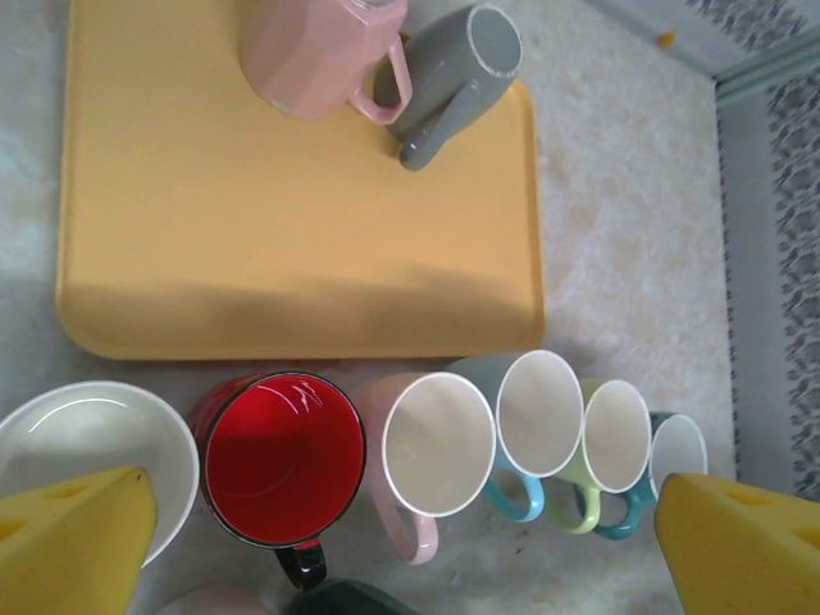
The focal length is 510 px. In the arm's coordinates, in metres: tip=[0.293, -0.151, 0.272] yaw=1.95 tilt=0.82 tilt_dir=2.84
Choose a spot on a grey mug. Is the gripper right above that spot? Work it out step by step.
Grey mug: at (465, 58)
Spot straight below the gripper: (199, 429)
Error right in the image ≈ 0.150 m
Error up in the image ≈ 0.238 m
Image right, in the arm's axes = (cos(yaw), sin(yaw)) = (cos(1.95), sin(1.95)) = (-0.370, 0.929)
Image up, in the arm's axes = (-sin(yaw), cos(yaw)) = (-0.929, -0.370)
Move = error right × image right + error up × image up = 0.150 × (-0.370, 0.929) + 0.238 × (-0.929, -0.370) = (-0.277, 0.051) m
Goal = tip + move = (0.293, -0.151) + (-0.277, 0.051) = (0.016, -0.100) m
Length of the move = √((-0.277)² + 0.051²) = 0.282 m
Lined up (within 0.02 m)? 0.282 ≥ 0.02, so no
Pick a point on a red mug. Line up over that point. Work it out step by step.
Red mug: at (279, 436)
Spot straight below the gripper: (199, 429)
Error right in the image ≈ 0.067 m
Error up in the image ≈ -0.012 m
Image right, in the arm's axes = (cos(yaw), sin(yaw)) = (cos(1.95), sin(1.95)) = (-0.370, 0.929)
Image up, in the arm's axes = (-sin(yaw), cos(yaw)) = (-0.929, -0.370)
Move = error right × image right + error up × image up = 0.067 × (-0.370, 0.929) + (-0.012) × (-0.929, -0.370) = (-0.014, 0.067) m
Goal = tip + move = (0.293, -0.151) + (-0.014, 0.067) = (0.279, -0.084) m
Length of the move = √((-0.014)² + 0.067²) = 0.068 m
Lined up before moving (within 0.02 m)? 0.068 ≥ 0.02, so no
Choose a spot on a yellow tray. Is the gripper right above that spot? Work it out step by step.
Yellow tray: at (232, 229)
Spot straight below the gripper: (199, 429)
Error right in the image ≈ 0.031 m
Error up in the image ≈ 0.123 m
Image right, in the arm's axes = (cos(yaw), sin(yaw)) = (cos(1.95), sin(1.95)) = (-0.370, 0.929)
Image up, in the arm's axes = (-sin(yaw), cos(yaw)) = (-0.929, -0.370)
Move = error right × image right + error up × image up = 0.031 × (-0.370, 0.929) + 0.123 × (-0.929, -0.370) = (-0.126, -0.017) m
Goal = tip + move = (0.293, -0.151) + (-0.126, -0.017) = (0.167, -0.168) m
Length of the move = √((-0.126)² + (-0.017)²) = 0.127 m
Lined up (within 0.02 m)? 0.127 ≥ 0.02, so no
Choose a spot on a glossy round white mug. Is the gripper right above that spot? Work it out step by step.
Glossy round white mug: at (83, 428)
Spot straight below the gripper: (199, 429)
Error right in the image ≈ -0.045 m
Error up in the image ≈ -0.004 m
Image right, in the arm's axes = (cos(yaw), sin(yaw)) = (cos(1.95), sin(1.95)) = (-0.370, 0.929)
Image up, in the arm's axes = (-sin(yaw), cos(yaw)) = (-0.929, -0.370)
Move = error right × image right + error up × image up = -0.045 × (-0.370, 0.929) + (-0.004) × (-0.929, -0.370) = (0.020, -0.040) m
Goal = tip + move = (0.293, -0.151) + (0.020, -0.040) = (0.313, -0.191) m
Length of the move = √(0.020² + (-0.040)²) = 0.045 m
Lined up (within 0.02 m)? 0.045 ≥ 0.02, so no
